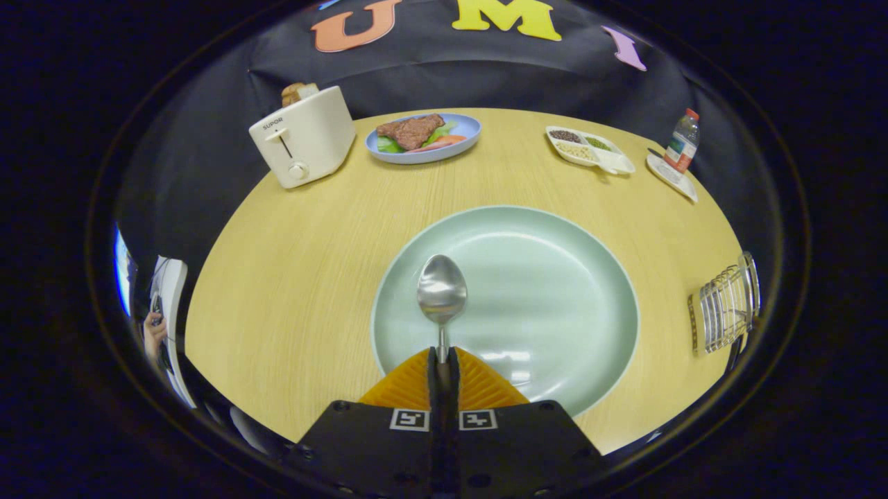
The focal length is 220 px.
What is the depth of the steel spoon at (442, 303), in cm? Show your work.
Physical size ≈ 3.6 cm
Opposite edges: (422, 312), (467, 294)
Size in the image = √((467 - 422)² + (312 - 294)²) = 48 px
Distance = focal length × physical size / size in the image = 220 × 3.6 / 48 = 16.5 cm
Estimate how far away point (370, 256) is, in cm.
21.0
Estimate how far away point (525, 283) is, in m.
0.179
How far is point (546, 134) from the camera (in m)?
0.369
